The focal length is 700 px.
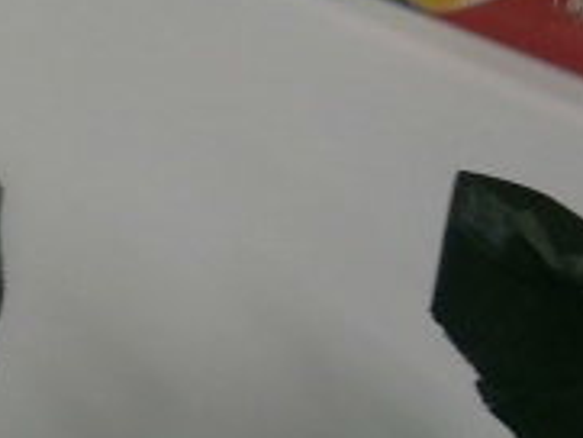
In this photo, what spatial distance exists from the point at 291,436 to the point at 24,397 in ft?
0.230

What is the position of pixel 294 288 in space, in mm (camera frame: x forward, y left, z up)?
(215, 0, -21)

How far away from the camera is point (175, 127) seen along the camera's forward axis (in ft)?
0.824

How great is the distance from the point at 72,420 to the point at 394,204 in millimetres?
126

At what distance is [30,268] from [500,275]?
0.151 metres

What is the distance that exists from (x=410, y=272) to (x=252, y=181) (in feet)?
0.191

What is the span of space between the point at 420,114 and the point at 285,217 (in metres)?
0.077

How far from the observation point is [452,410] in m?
0.198

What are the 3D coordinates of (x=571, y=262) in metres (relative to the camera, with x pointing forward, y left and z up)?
(0.082, -0.029, -0.004)

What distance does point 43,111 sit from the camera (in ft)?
0.809

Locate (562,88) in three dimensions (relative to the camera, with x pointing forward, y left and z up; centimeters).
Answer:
(29.8, -10.4, 5.2)

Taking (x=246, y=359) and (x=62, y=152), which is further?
(x=62, y=152)

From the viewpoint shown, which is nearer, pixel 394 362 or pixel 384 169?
pixel 394 362

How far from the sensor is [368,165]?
9.99 inches

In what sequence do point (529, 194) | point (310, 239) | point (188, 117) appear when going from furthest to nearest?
point (188, 117) → point (310, 239) → point (529, 194)

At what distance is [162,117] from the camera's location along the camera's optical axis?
254 millimetres

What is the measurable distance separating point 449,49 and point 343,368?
16.1 cm

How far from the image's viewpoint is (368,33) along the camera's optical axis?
30.6 cm

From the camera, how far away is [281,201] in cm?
23.6

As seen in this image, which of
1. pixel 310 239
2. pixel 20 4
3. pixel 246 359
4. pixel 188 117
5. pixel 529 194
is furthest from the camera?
pixel 20 4

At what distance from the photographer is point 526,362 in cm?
8.9

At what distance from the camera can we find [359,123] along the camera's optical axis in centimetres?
26.7

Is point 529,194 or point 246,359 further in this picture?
point 246,359
